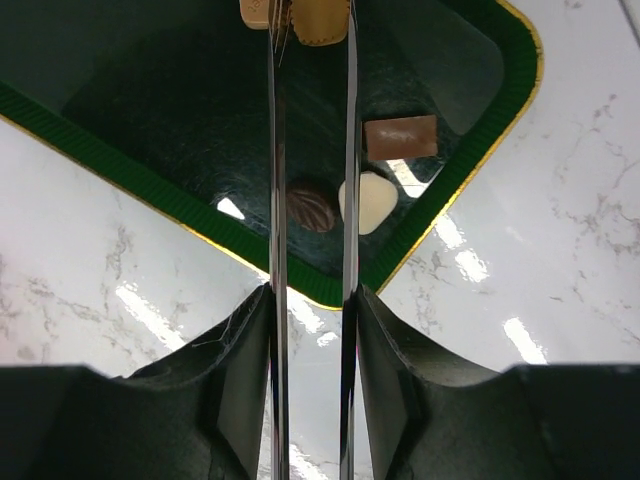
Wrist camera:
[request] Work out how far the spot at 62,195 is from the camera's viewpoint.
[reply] around 9.7 inches
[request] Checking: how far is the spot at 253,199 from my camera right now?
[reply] around 9.3 inches
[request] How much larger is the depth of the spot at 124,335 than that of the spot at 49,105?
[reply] around 2.3 inches
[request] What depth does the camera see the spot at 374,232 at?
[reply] around 9.3 inches
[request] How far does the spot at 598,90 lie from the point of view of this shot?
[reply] around 8.1 inches
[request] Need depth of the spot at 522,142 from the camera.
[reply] around 8.6 inches
